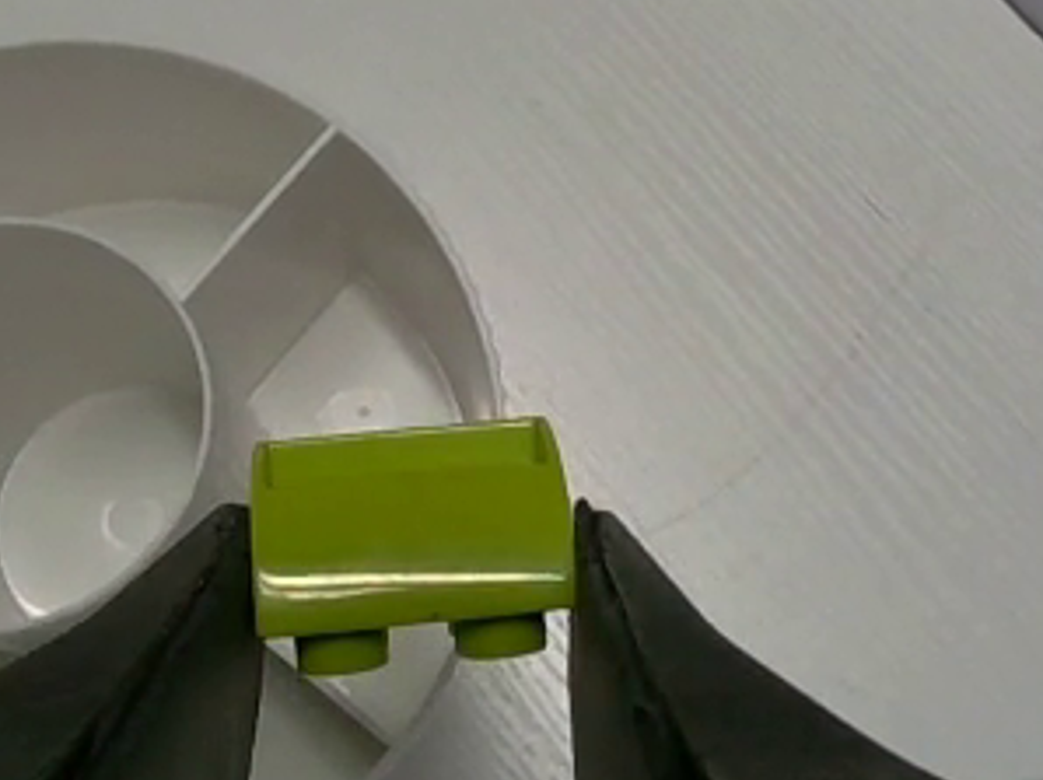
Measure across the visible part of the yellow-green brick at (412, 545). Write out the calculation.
Real size ~ 2.1 cm
Opposite edges: (402, 431), (419, 623)
Apparent size = sqrt((419 - 402)**2 + (623 - 431)**2) = 193 px
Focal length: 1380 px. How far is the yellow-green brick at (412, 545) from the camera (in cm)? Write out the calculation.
Depth = focal length * real size / apparent size = 1380 * 2.1 / 193 = 15.0 cm
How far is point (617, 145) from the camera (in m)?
0.337
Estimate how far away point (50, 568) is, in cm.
28.3
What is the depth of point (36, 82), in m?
0.242
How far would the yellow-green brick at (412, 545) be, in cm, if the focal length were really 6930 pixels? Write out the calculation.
Depth = focal length * real size / apparent size = 6930 * 2.1 / 193 = 75.4 cm
